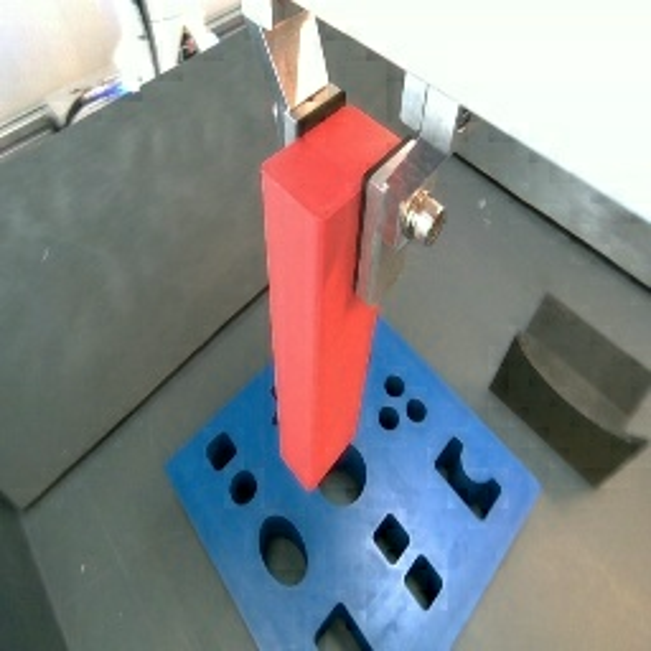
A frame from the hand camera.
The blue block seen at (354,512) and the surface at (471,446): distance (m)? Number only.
0.114
